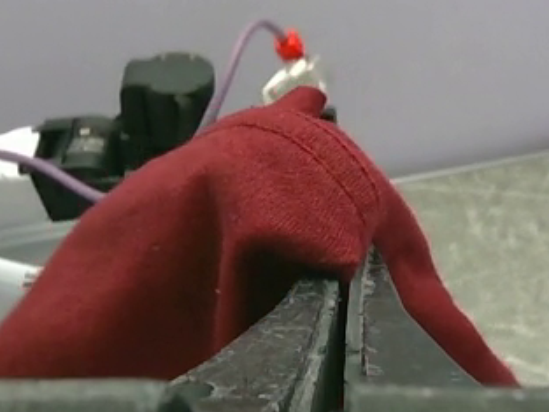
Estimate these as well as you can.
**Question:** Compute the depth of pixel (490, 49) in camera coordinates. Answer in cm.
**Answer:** Estimated at 90.5 cm.

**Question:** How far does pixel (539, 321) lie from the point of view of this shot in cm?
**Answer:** The camera is 78.9 cm from pixel (539, 321).

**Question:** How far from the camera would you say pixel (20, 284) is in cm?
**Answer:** The camera is 67.8 cm from pixel (20, 284).

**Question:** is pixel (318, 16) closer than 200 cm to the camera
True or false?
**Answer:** True.

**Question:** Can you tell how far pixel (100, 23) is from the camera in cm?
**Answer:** Looks like 82.3 cm.

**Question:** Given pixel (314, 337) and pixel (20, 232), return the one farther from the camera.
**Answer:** Pixel (20, 232) is the farther one.

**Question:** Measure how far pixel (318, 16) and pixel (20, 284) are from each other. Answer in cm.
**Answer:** ~45.1 cm

